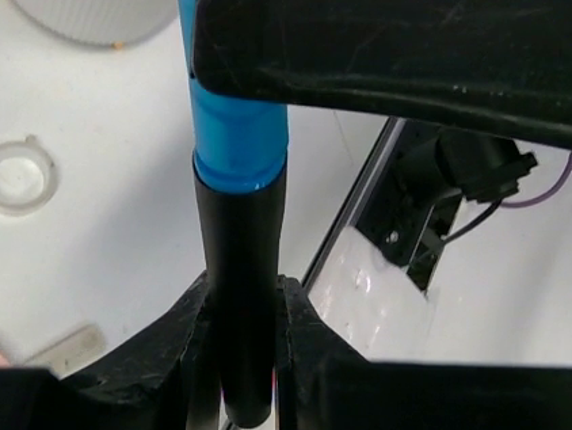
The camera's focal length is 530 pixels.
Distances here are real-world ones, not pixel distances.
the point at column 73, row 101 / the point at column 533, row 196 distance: 0.587 meters.
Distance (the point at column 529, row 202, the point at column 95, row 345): 0.578 meters.
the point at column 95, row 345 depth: 0.376 meters.
